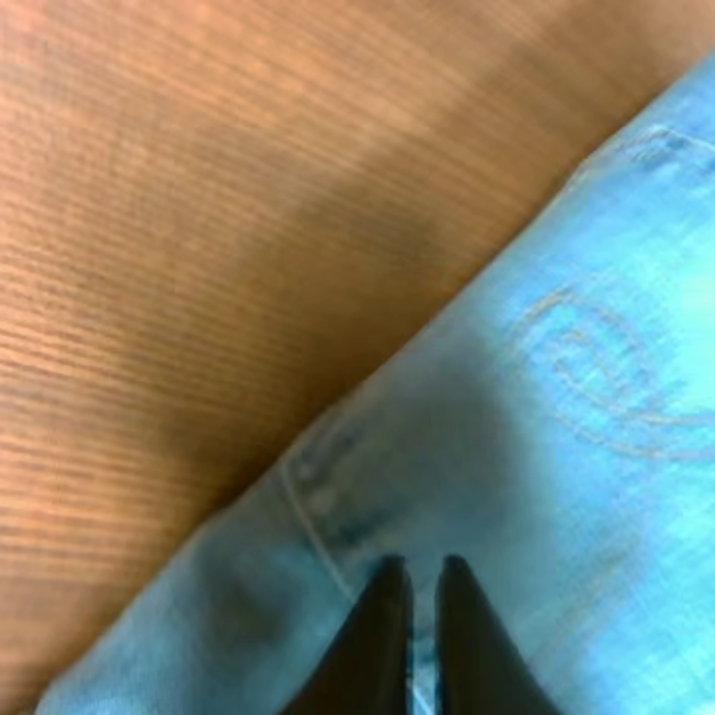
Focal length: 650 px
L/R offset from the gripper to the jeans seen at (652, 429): Right: 0.064 metres.
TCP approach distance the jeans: 0.086 metres.
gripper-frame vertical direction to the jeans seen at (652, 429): Down.
